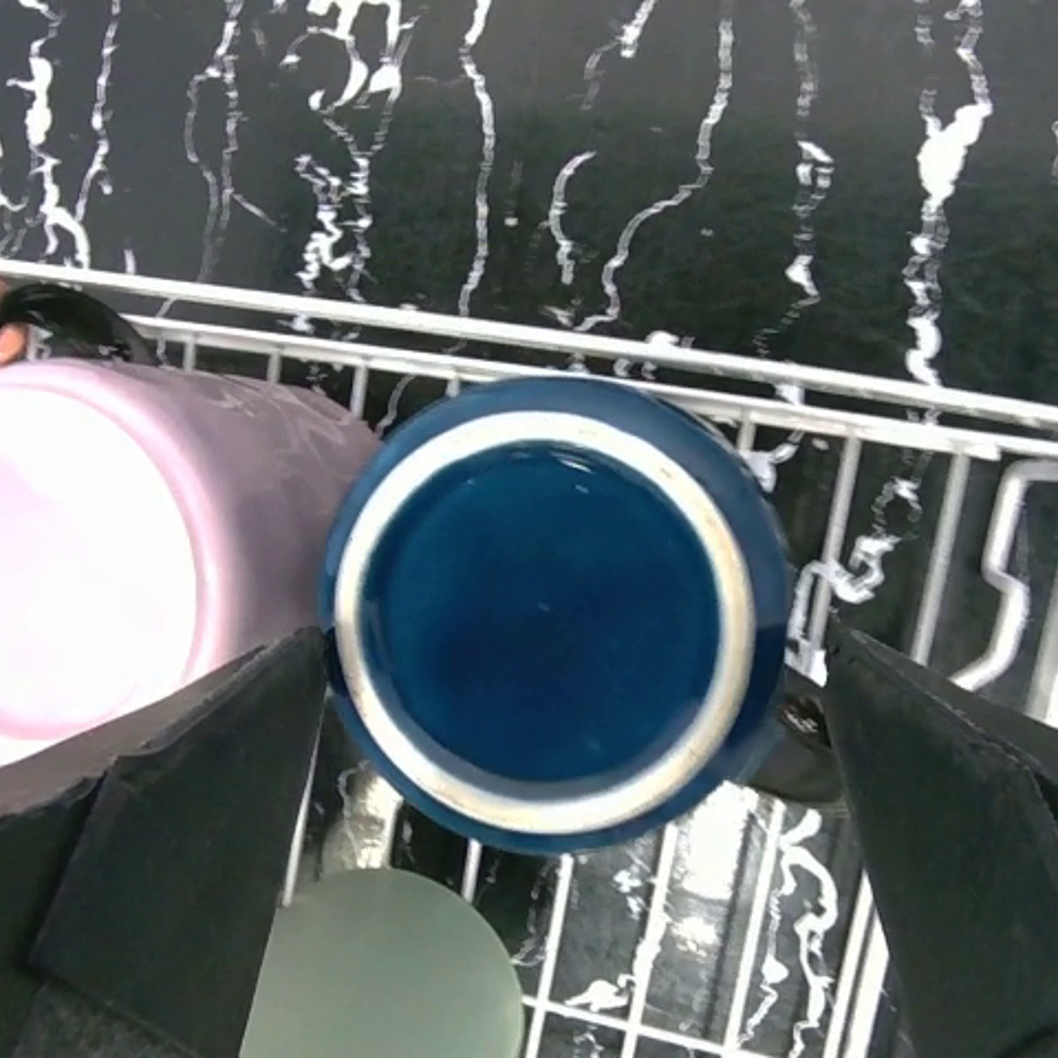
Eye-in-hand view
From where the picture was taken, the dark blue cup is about 0.146 m away.
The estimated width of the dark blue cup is 0.077 m.
